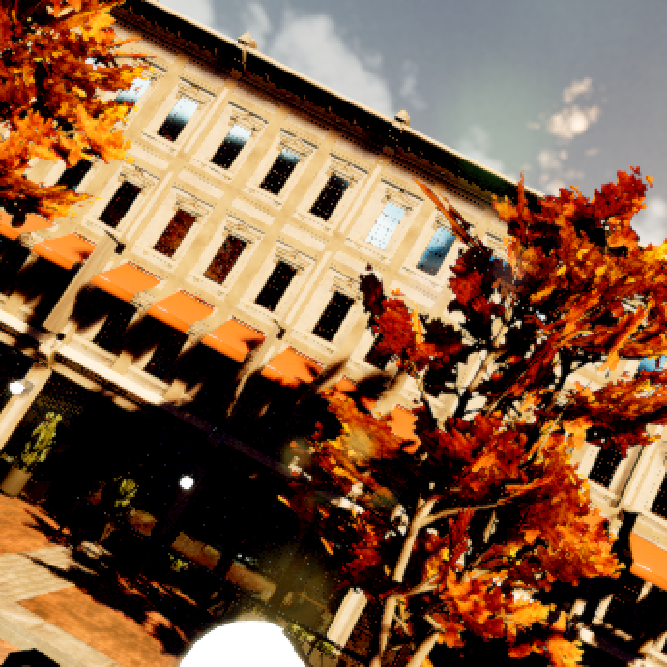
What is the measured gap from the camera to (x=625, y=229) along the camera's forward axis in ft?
33.3

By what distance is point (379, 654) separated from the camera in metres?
9.36

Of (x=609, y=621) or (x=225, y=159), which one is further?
(x=225, y=159)

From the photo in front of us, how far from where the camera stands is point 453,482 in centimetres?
855

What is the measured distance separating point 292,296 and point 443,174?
5458mm

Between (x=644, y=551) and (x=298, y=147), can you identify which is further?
(x=298, y=147)

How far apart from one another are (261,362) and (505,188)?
817 centimetres

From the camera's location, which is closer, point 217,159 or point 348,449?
point 348,449

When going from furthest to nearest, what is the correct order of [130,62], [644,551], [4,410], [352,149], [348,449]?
[130,62] > [352,149] > [4,410] > [644,551] > [348,449]

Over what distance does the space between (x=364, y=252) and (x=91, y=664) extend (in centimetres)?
1178

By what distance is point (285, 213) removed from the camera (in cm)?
1763

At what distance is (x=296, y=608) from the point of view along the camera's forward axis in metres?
15.0

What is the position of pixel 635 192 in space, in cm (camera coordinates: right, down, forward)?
(512, -238, 1022)

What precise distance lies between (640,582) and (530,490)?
8.32 meters

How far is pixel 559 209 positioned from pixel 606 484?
27.0 ft

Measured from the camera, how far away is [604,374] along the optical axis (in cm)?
1607

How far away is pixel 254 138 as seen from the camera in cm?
1847

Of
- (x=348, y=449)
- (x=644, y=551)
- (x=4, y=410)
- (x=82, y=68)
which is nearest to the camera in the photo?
(x=348, y=449)

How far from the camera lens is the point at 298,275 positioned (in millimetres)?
17295

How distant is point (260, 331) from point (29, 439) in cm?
617

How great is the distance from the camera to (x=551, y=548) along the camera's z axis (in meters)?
9.27

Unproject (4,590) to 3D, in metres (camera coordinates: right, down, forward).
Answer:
(-5.20, 4.12, 10.13)

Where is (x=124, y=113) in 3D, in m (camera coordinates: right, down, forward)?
(-3.98, -4.25, 12.79)
